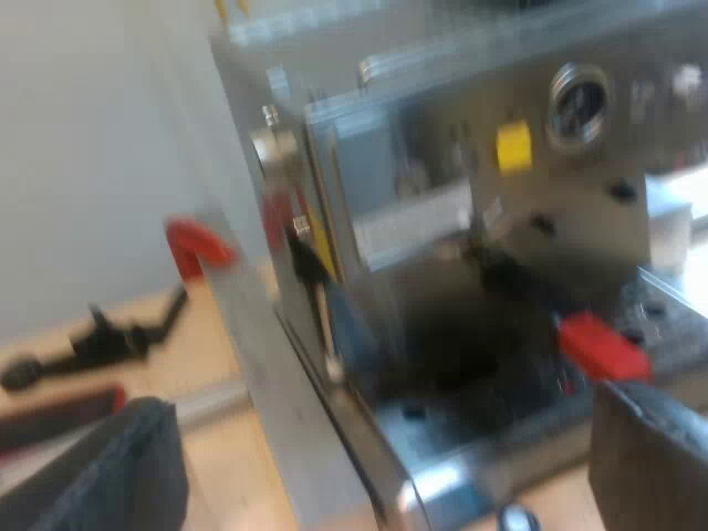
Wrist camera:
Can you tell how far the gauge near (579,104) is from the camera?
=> 0.366 m
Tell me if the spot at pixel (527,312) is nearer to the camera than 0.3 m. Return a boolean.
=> False
